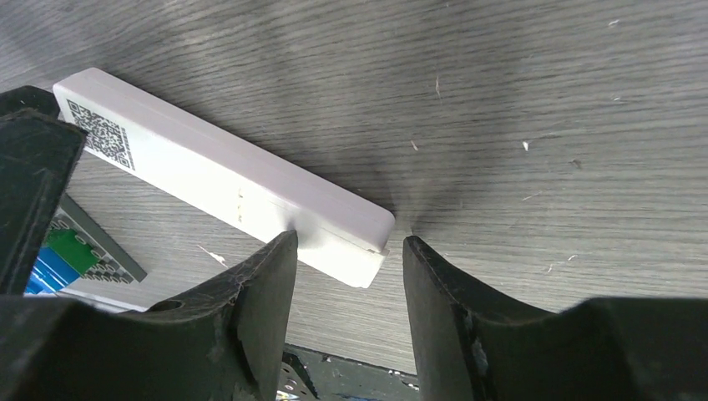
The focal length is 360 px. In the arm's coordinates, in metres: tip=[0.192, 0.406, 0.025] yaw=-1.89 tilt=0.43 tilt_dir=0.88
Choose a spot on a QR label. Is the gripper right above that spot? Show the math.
QR label: at (107, 139)
Going straight down, the gripper lands at: (348, 242)
Error right in the image ≈ -0.108 m
Error up in the image ≈ 0.030 m
Image right, in the arm's axes = (cos(yaw), sin(yaw)) = (cos(-1.89), sin(-1.89)) = (-0.314, -0.949)
Image up, in the arm's axes = (-sin(yaw), cos(yaw)) = (0.949, -0.314)
Move = error right · image right + error up · image up = -0.108 · (-0.314, -0.949) + 0.030 · (0.949, -0.314) = (0.062, 0.093) m
New position = tip + move = (0.192, 0.406) + (0.062, 0.093) = (0.254, 0.499) m
Distance to move = √(0.062² + 0.093²) = 0.112 m
Lined up (within 0.02 m)? 0.112 ≥ 0.02, so no
